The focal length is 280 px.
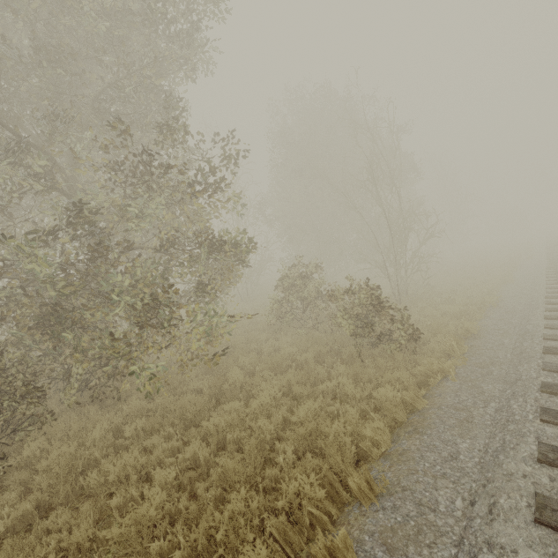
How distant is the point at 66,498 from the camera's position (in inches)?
187

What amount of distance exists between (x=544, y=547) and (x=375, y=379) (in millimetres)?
4508

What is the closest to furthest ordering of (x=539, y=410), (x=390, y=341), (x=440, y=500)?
1. (x=440, y=500)
2. (x=539, y=410)
3. (x=390, y=341)

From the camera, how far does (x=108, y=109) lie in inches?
358

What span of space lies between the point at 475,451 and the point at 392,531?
1877 mm

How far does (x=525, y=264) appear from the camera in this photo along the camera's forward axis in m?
20.9

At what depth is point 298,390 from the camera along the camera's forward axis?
6696 millimetres

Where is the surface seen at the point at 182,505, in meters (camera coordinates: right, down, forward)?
(-1.41, 3.33, 4.15)

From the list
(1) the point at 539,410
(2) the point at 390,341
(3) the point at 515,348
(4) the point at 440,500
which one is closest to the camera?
(4) the point at 440,500

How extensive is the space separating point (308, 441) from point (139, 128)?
10.3 m

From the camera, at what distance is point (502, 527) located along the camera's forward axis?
9.51ft

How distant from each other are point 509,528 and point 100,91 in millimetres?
12349

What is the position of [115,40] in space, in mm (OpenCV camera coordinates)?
(-4588, -6662, 7907)

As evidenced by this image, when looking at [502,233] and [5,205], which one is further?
[502,233]

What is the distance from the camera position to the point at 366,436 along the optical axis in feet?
16.4

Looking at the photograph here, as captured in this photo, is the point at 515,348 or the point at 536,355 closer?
the point at 536,355

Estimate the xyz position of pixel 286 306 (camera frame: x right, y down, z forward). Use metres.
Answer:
(0.31, 1.17, 11.96)

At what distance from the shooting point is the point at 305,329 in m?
11.7

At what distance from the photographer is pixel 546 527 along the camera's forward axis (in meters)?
2.83

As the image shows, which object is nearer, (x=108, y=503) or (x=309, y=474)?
(x=309, y=474)

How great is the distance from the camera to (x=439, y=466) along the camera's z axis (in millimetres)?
3900

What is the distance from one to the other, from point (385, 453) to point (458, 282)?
603 inches

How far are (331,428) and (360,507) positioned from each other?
4.68 feet
